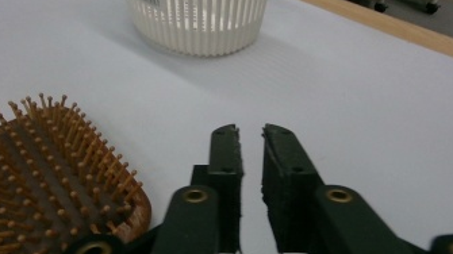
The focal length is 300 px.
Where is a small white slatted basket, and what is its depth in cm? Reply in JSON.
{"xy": [196, 6], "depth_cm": 24.9}
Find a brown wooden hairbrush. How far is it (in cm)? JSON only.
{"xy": [41, 187], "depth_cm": 16.2}
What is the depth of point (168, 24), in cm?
26.6
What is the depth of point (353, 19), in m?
0.397
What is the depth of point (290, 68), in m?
0.291
